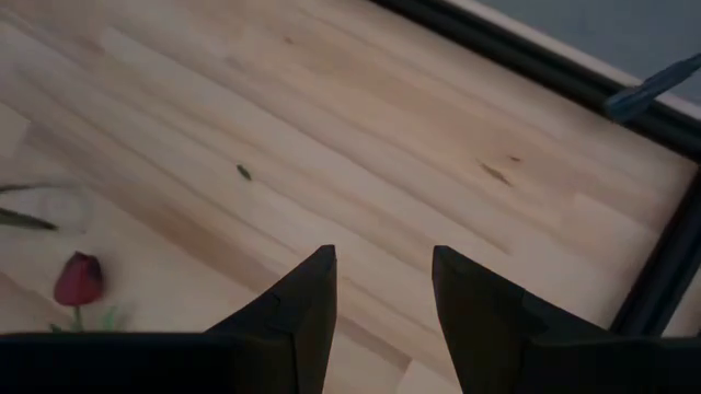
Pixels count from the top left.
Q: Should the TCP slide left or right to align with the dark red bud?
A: Left
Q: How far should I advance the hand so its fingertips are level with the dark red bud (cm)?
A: 15.3 centimetres
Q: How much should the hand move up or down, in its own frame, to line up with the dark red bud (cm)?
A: Down 10.9 centimetres
